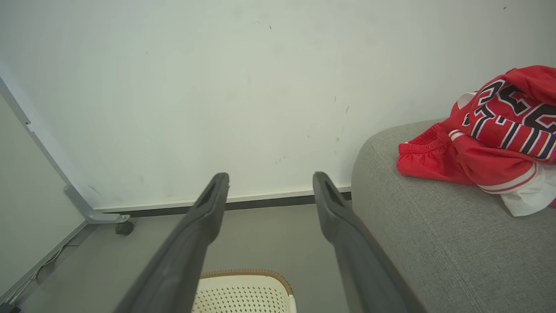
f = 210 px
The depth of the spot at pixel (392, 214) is 340 mm.
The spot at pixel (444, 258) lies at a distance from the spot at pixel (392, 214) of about 107 mm.
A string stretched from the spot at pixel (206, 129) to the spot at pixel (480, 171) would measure 667 mm.
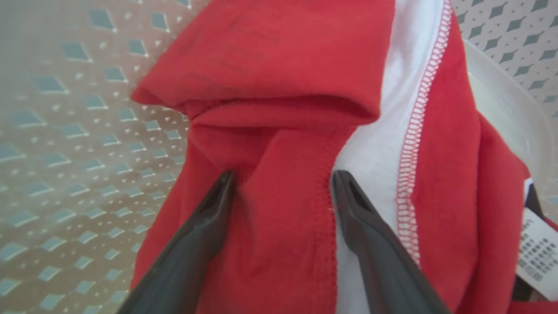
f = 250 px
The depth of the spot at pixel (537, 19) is 123 mm.
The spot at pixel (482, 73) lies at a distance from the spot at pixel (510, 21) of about 35 mm.
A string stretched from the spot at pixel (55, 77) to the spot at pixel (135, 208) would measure 80 mm.
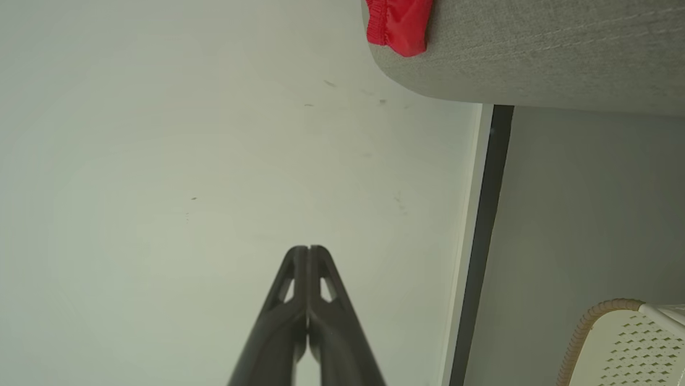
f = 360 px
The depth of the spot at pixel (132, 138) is 568 mm.
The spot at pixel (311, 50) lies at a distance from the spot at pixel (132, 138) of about 323 mm.
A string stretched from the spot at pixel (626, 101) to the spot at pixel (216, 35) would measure 526 mm.
